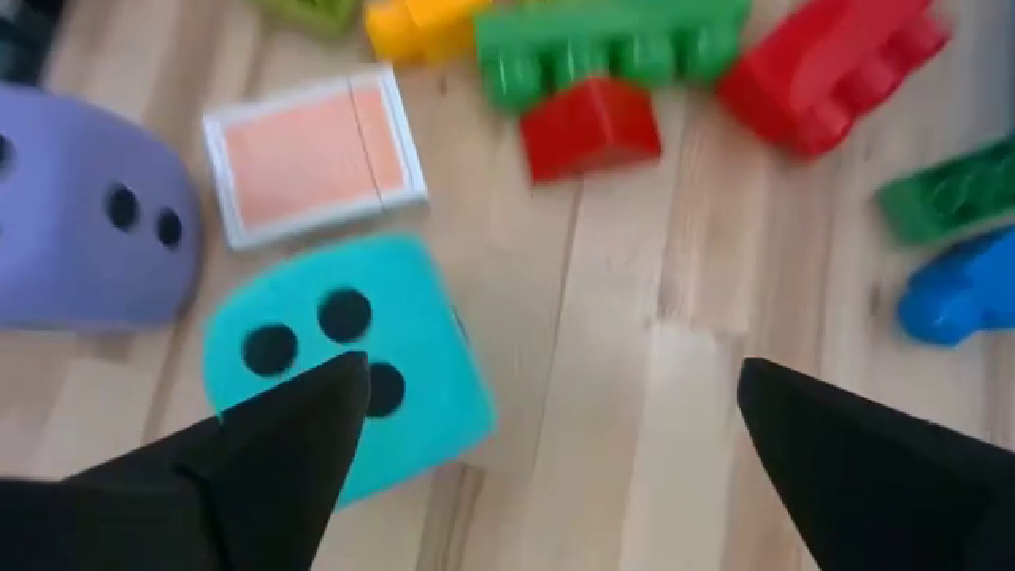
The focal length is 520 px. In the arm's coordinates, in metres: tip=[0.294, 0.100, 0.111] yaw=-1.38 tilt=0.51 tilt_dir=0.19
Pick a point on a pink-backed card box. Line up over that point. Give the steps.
Pink-backed card box: at (311, 149)
Where the gripper would land: (532, 371)
Gap right in the image ≈ -0.100 m
Gap up in the image ≈ 0.098 m
Image right, in the arm's axes = (cos(yaw), sin(yaw)) = (cos(-1.38), sin(-1.38)) = (0.190, -0.982)
Image up, in the arm's axes = (-sin(yaw), cos(yaw)) = (0.982, 0.190)
Move = gap right × image right + gap up × image up = -0.100 × (0.190, -0.982) + 0.098 × (0.982, 0.190) = (0.077, 0.117) m
Goal = tip + move = (0.294, 0.100) + (0.077, 0.117) = (0.371, 0.217) m
Distance to move = √(0.077² + 0.117²) = 0.140 m
Lined up before moving (within 0.02 m)? 0.140 ≥ 0.02, so no
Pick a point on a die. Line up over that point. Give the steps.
Die: at (100, 216)
Where the gripper would land: (532, 371)
Gap right in the image ≈ -0.156 m
Gap up in the image ≈ 0.053 m
Image right, in the arm's axes = (cos(yaw), sin(yaw)) = (cos(-1.38), sin(-1.38)) = (0.190, -0.982)
Image up, in the arm's axes = (-sin(yaw), cos(yaw)) = (0.982, 0.190)
Move = gap right × image right + gap up × image up = -0.156 × (0.190, -0.982) + 0.053 × (0.982, 0.190) = (0.022, 0.163) m
Goal = tip + move = (0.294, 0.100) + (0.022, 0.163) = (0.316, 0.263) m
Distance to move = √(0.022² + 0.163²) = 0.164 m
Lined up before moving (within 0.02 m)? 0.164 ≥ 0.02, so no
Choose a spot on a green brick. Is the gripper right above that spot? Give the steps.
Green brick: at (949, 197)
Where the gripper would land: (532, 371)
Gap right in the image ≈ 0.188 m
Gap up in the image ≈ 0.078 m
Image right, in the arm's axes = (cos(yaw), sin(yaw)) = (cos(-1.38), sin(-1.38)) = (0.190, -0.982)
Image up, in the arm's axes = (-sin(yaw), cos(yaw)) = (0.982, 0.190)
Move = gap right × image right + gap up × image up = 0.188 × (0.190, -0.982) + 0.078 × (0.982, 0.190) = (0.112, -0.170) m
Goal = tip + move = (0.294, 0.100) + (0.112, -0.170) = (0.406, -0.070) m
Distance to move = √(0.112² + (-0.170)²) = 0.204 m
Lined up (within 0.02 m)? 0.204 ≥ 0.02, so no
